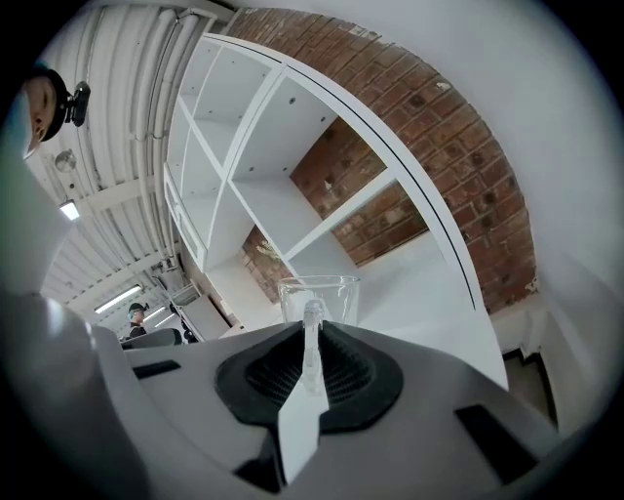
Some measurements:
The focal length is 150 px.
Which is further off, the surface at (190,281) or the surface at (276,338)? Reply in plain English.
Of the surface at (190,281) and the surface at (276,338), the one with the larger depth is the surface at (190,281).

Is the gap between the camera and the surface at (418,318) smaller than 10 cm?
No.

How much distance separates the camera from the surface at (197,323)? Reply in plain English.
Looking through the camera, the surface at (197,323) is about 204.5 cm away.

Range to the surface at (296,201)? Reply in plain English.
Looking through the camera, the surface at (296,201) is about 45.5 cm away.

